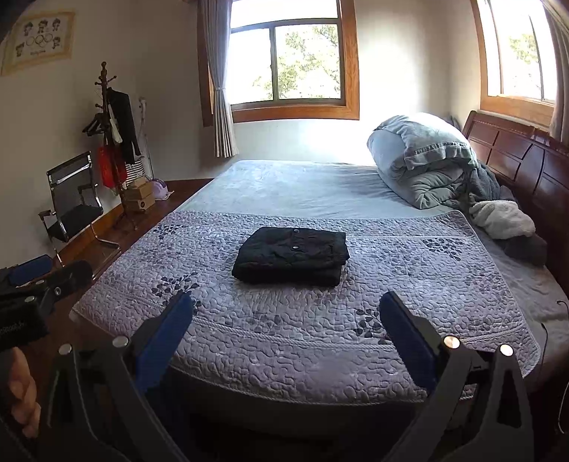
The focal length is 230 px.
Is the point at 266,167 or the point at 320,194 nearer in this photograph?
the point at 320,194

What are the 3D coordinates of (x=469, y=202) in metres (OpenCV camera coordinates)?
(0.938, -0.146, 0.881)

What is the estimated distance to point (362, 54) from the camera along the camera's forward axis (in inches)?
65.62

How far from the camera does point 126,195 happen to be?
2.14m

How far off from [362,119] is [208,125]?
166.7 centimetres

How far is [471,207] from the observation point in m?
0.86

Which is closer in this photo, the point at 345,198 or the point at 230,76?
the point at 345,198

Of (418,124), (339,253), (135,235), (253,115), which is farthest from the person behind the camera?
(253,115)

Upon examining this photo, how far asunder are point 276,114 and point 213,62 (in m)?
0.89

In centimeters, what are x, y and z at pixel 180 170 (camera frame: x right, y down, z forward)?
(-134.2, -77.4, 267.6)

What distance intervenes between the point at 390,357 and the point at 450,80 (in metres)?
2.62

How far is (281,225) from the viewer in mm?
1006

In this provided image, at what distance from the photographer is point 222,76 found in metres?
1.85

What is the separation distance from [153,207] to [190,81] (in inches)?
61.16

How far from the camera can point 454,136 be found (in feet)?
2.94

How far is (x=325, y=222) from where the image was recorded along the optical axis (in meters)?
1.01

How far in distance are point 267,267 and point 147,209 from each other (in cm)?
242.6

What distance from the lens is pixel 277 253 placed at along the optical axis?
0.68 meters

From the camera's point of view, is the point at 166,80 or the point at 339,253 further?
the point at 166,80

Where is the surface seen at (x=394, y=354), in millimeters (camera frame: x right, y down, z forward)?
(252, 285, 426)

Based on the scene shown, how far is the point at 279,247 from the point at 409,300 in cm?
42.5

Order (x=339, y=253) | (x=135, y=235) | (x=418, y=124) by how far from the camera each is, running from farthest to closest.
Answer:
(x=135, y=235) > (x=418, y=124) > (x=339, y=253)

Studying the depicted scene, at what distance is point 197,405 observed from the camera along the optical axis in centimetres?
44.2
